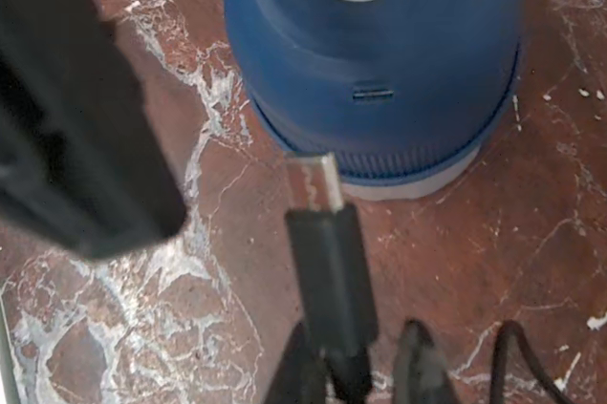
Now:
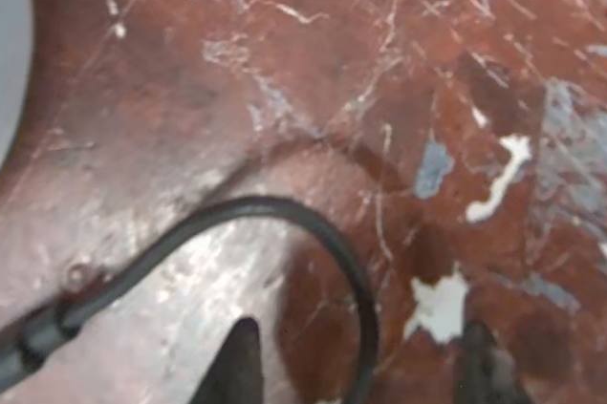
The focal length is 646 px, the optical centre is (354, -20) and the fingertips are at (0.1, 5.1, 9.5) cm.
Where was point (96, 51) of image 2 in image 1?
[507, 134]
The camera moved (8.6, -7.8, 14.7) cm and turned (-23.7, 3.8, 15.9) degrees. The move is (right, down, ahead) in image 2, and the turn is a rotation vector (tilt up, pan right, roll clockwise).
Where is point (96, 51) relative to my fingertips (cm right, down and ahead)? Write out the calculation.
In image 1: (507, 134)
Lens distortion: small
Corrected for the turn = (507, 134) rotated by (23.7, -3.8, -15.9) degrees = (461, -176)
Disparity in x = 461 - 96 = 365 px
Pixels from centre = 461 - 354 = 107 px
Depth = (focal length * move right - pixels from centre * move ahead) / disparity = (646 * 8.6 - 107 * 14.7) / 365 = (5555.6 - 1572.9) / 365 = 3982.7 / 365 = 10.9 cm
Right of the camera = (x - centre x) * depth / focal length = (96 - 354) * 10.9 / 646 = -4.4 cm
Down from the camera = (y - centre y) * depth / focal length = (51 - (-20)) * 10.9 / 646 = 1.2 cm
From the fingertips = (right, down, depth) - fingertips = (-4.4, 1.2, 10.9) - (0.1, 5.1, 9.5) = (-4.5, -3.9, 1.4) cm
Would the fingertips close on that exact spot? no
